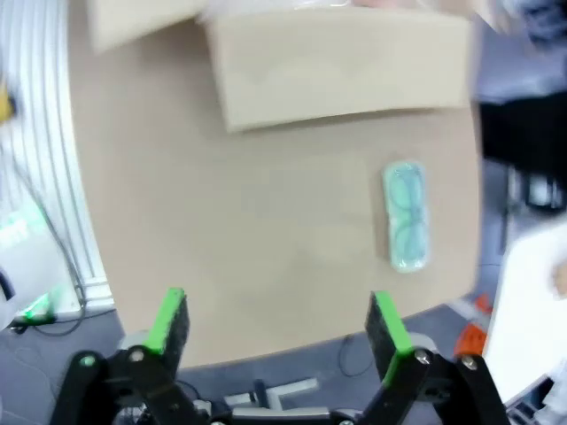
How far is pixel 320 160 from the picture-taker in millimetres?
413

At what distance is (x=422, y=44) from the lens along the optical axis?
0.328 meters

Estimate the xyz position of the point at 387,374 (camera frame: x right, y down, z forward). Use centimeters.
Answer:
(3.7, 5.6, 10.2)

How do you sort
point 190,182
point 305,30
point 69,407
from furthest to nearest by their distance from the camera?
1. point 190,182
2. point 305,30
3. point 69,407

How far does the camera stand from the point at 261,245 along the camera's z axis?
422 mm

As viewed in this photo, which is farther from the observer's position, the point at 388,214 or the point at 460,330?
the point at 460,330

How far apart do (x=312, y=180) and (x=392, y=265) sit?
0.185 metres

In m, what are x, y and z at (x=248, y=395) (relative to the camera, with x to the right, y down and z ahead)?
(-0.182, 0.903, 1.459)

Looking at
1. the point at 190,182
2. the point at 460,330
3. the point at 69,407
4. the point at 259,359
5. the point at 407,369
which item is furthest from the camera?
the point at 460,330

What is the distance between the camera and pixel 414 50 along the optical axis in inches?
13.00

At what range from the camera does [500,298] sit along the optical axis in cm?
57.6

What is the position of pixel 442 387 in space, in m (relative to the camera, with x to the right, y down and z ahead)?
(0.051, 0.055, 0.085)

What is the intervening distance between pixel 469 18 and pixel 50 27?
700 mm

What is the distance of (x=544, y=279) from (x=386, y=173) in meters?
0.596

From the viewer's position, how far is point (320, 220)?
43.0 centimetres

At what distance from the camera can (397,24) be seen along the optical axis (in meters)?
0.306

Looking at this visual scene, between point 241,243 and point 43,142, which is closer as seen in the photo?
point 241,243

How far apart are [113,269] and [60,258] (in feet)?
0.695

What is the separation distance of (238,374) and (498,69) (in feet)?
7.301

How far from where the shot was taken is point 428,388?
8.6 cm

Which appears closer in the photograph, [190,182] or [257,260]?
[190,182]

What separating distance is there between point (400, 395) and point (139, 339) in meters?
0.087

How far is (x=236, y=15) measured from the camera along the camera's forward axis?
0.266m
